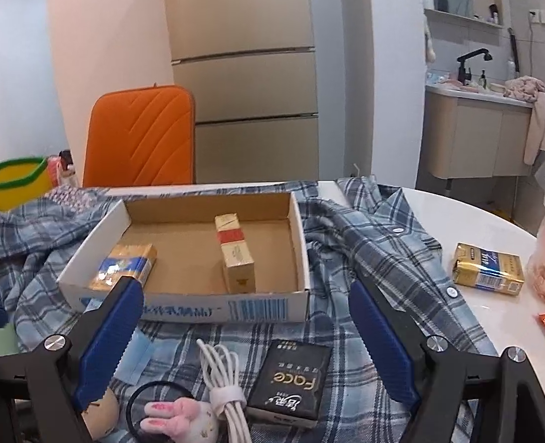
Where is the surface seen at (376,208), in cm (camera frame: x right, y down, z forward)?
(14.6, -1.6, 41.3)

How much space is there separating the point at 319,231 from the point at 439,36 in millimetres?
1672

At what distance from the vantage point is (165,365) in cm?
21.5

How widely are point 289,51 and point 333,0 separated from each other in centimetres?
68.5

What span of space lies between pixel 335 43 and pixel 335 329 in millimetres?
1566

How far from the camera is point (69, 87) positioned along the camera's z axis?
140.4 cm

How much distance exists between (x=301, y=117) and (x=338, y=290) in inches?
36.24

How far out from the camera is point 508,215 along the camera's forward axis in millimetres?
1666

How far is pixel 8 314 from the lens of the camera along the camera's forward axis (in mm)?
228

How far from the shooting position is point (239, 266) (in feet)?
0.817

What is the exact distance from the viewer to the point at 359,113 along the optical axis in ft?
4.380

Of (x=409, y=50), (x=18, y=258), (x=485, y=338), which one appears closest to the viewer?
(x=485, y=338)

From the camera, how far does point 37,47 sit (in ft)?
6.954

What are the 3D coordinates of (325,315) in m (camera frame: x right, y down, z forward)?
(0.047, 0.082, 0.256)

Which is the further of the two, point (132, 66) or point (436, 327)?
point (132, 66)

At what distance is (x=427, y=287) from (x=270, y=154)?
3.203 feet

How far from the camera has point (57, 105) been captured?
2619 mm

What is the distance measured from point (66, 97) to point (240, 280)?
1865 mm

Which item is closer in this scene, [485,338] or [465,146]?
[485,338]

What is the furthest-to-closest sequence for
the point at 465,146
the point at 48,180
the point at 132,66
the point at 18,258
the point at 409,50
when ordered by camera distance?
the point at 132,66 → the point at 465,146 → the point at 409,50 → the point at 48,180 → the point at 18,258

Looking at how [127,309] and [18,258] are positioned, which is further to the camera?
[18,258]

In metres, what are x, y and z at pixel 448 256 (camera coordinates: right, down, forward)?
(0.216, 0.046, 0.329)

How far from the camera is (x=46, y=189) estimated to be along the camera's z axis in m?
0.453
